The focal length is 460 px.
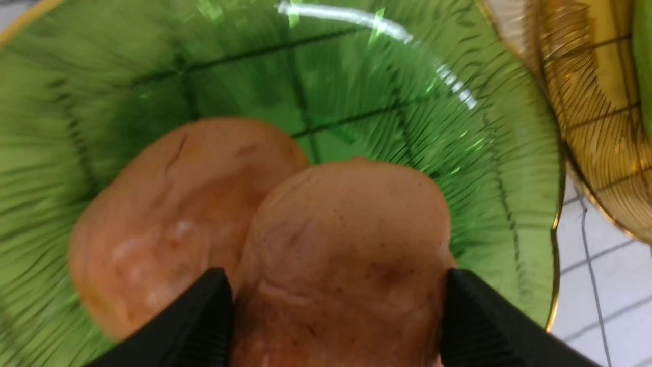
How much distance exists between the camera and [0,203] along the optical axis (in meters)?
0.165

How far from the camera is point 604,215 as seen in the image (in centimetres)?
27.6

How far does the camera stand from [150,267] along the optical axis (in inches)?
5.28

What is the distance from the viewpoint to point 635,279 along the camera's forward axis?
0.291m

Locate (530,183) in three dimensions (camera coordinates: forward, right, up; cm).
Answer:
(22.4, 9.8, 0.3)

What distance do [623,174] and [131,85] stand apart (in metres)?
0.275

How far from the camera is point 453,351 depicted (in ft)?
0.357

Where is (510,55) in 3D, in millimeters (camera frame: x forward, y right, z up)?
(206, 81, 60)

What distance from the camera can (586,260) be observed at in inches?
10.90

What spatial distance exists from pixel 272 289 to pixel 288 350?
13mm

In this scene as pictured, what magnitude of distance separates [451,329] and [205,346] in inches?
2.21

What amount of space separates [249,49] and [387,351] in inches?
5.86

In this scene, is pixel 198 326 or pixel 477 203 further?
pixel 477 203

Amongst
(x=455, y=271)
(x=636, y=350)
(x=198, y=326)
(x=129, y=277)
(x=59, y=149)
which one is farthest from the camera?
(x=636, y=350)

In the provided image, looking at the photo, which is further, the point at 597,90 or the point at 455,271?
the point at 597,90

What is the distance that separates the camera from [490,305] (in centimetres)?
9.4

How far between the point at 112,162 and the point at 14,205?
0.123 feet

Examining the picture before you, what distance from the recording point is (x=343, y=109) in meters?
0.219

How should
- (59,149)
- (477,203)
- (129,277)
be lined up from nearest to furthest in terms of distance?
(129,277), (59,149), (477,203)

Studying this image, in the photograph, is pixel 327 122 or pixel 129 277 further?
pixel 327 122

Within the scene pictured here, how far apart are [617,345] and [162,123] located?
29.6 cm

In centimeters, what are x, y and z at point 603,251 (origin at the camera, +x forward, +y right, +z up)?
(28.1, 16.7, -3.8)

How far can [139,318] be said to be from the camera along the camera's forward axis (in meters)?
0.134
